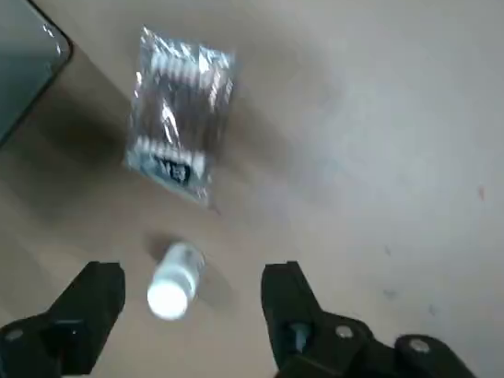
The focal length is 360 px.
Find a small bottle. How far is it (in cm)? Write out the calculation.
Position in the image: (175, 280)
Edge pixels: (155, 271), (196, 291)
Apparent size = sqrt((196 - 155)**2 + (291 - 271)**2) = 46 px
Real size ~ 3.3 cm
Distance from the camera = focal length * real size / apparent size = 360 * 3.3 / 46 = 25.8 cm
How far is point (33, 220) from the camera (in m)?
0.320
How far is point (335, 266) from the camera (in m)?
0.286
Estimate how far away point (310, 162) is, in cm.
27.0
